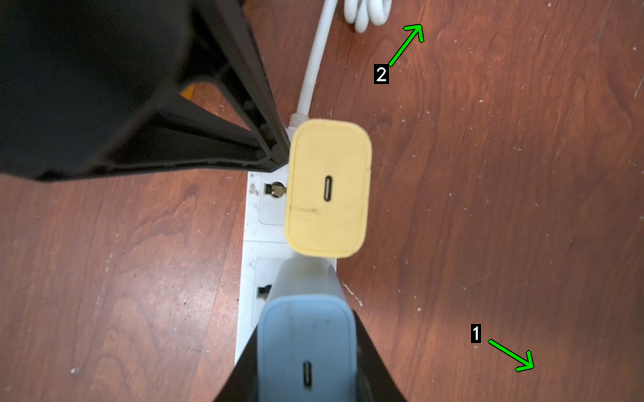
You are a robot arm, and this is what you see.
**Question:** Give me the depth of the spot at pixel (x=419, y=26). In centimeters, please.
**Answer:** 15.3 cm

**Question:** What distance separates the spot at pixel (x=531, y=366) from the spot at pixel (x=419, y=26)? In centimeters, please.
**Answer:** 22.9 cm

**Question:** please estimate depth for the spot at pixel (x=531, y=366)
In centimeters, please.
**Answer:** 15.3 cm

